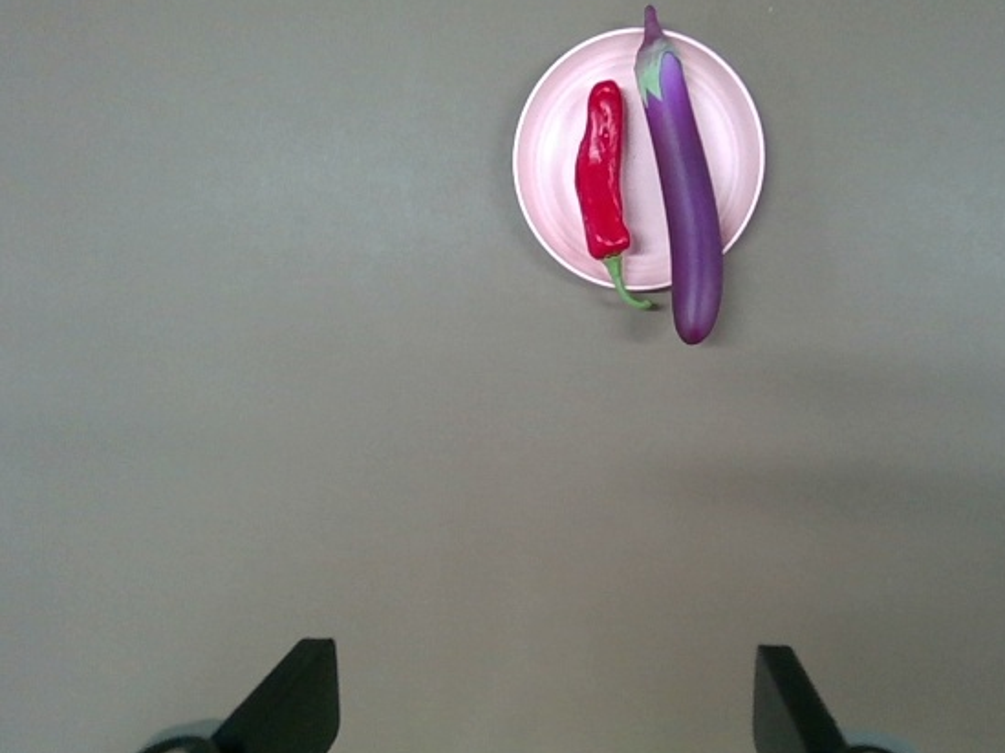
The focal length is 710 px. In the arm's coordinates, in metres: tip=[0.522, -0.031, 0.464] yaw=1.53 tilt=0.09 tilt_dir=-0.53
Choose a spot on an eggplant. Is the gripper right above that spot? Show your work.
Eggplant: at (685, 180)
Going straight down, the gripper lands at: (602, 401)
Error right in the image ≈ 0.067 m
Error up in the image ≈ 0.176 m
Image right, in the arm's axes = (cos(yaw), sin(yaw)) = (cos(1.53), sin(1.53)) = (0.041, 0.999)
Image up, in the arm's axes = (-sin(yaw), cos(yaw)) = (-0.999, 0.041)
Move = error right · image right + error up · image up = 0.067 · (0.041, 0.999) + 0.176 · (-0.999, 0.041) = (-0.173, 0.074) m
Goal = tip + move = (0.522, -0.031) + (-0.173, 0.074) = (0.349, 0.043) m
Length of the move = √((-0.173)² + 0.074²) = 0.188 m
Lined up (within 0.02 m)? 0.188 ≥ 0.02, so no
